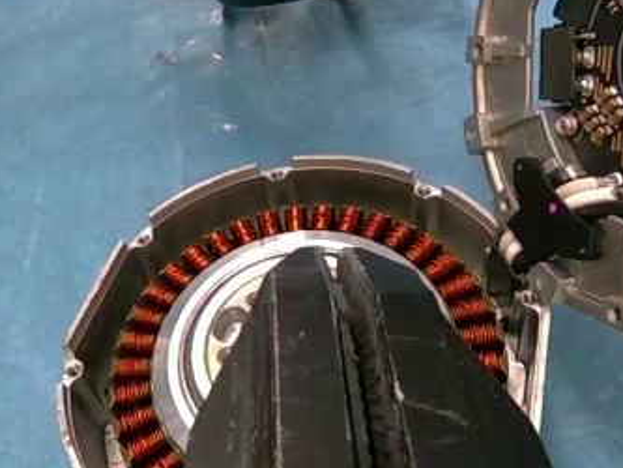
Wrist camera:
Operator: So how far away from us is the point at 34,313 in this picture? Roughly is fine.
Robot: It's 8 inches away.
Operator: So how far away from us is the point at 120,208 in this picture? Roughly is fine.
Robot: It's 9 inches away.
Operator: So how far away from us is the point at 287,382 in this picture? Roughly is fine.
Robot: It's 3 inches away.
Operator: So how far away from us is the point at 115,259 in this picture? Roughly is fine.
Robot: It's 6 inches away.
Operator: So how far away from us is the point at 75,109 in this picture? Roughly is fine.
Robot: It's 10 inches away.
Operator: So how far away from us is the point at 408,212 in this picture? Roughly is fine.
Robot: It's 7 inches away.
